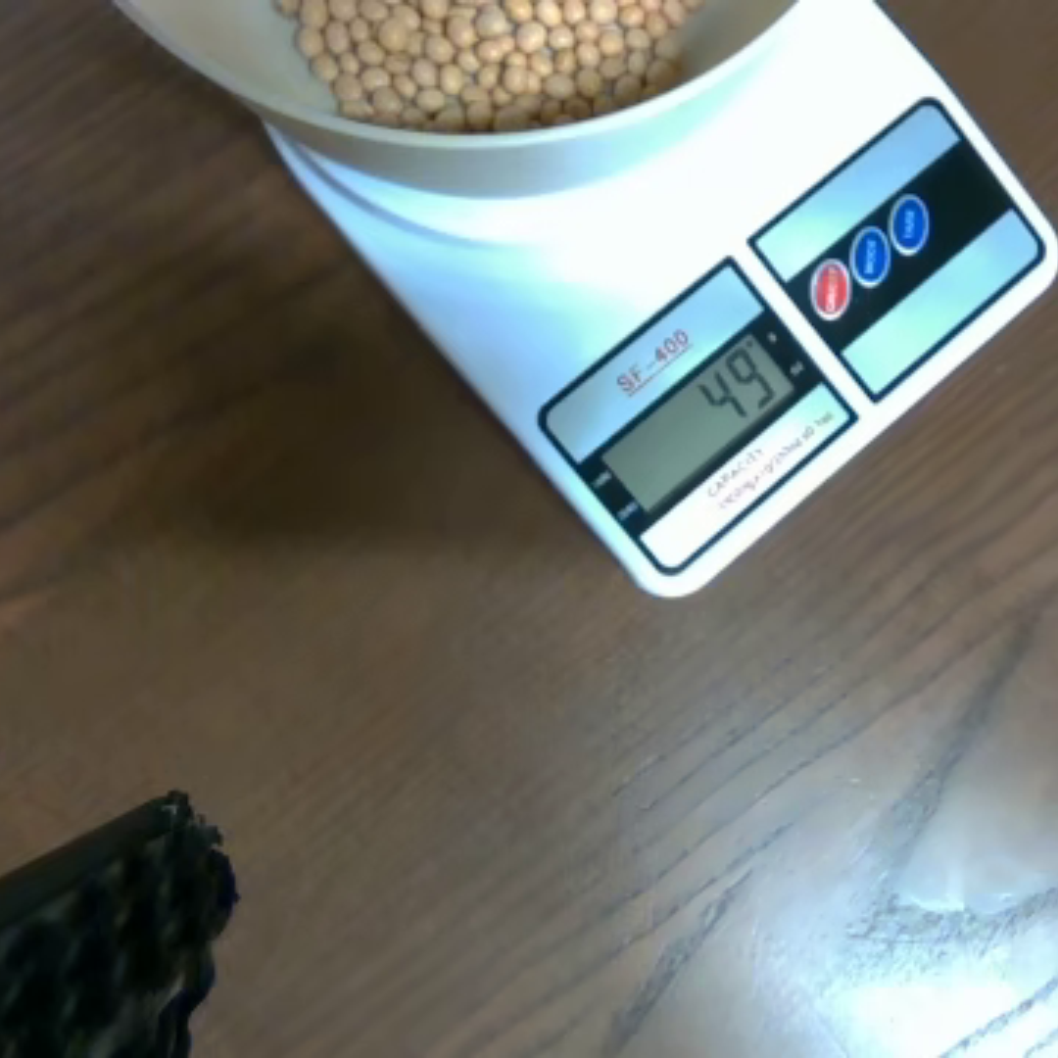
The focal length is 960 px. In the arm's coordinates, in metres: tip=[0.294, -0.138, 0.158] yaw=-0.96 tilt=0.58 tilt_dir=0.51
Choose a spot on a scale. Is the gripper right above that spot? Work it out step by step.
Scale: pixel (689, 324)
Spot straight below the gripper: (623, 728)
Error right in the image ≈ 0.015 m
Error up in the image ≈ 0.105 m
Image right, in the arm's axes = (cos(yaw), sin(yaw)) = (cos(-0.96), sin(-0.96)) = (0.574, -0.819)
Image up, in the arm's axes = (-sin(yaw), cos(yaw)) = (0.819, 0.574)
Move = error right × image right + error up × image up = 0.015 × (0.574, -0.819) + 0.105 × (0.819, 0.574) = (0.095, 0.048) m
Target = tip + move = (0.294, -0.138) + (0.095, 0.048) = (0.389, -0.090) m
Distance to move = √(0.095² + 0.048²) = 0.106 m
Lined up (within 0.02 m)? 0.106 ≥ 0.02, so no
